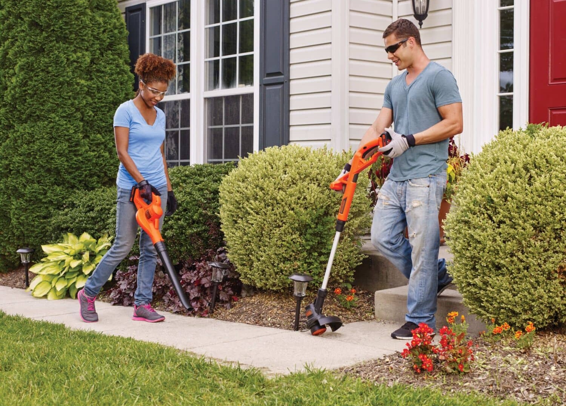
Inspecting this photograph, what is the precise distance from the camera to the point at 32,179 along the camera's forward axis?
753 centimetres

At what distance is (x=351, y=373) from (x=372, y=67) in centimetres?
396

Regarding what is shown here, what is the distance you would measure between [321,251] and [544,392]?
8.07 feet

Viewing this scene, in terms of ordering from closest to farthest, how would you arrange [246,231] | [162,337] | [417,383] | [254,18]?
1. [417,383]
2. [162,337]
3. [246,231]
4. [254,18]

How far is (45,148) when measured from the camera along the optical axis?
753 cm

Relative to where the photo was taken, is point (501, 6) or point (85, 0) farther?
point (85, 0)

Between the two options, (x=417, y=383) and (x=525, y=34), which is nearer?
(x=417, y=383)

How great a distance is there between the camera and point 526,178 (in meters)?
3.86

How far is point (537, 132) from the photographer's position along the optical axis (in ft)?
13.5

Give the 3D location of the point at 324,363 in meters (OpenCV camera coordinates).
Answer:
(0.22, 0.87, 3.70)

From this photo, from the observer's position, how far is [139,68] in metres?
4.97

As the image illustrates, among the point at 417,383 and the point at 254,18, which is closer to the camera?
the point at 417,383

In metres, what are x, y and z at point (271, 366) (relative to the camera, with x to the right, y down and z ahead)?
(-0.06, 0.88, 3.65)

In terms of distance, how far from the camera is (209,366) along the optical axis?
139 inches

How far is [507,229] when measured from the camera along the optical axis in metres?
3.86

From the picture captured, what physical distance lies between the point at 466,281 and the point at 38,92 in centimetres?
545

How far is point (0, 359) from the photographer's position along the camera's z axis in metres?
3.76

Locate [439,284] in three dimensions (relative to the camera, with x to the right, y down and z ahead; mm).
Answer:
(1055, 549, 4590)

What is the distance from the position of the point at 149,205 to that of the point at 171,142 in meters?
3.74

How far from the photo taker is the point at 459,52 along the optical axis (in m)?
6.21

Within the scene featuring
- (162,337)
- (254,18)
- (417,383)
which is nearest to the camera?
(417,383)

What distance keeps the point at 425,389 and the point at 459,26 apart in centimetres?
405

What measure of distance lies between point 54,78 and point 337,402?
19.3ft
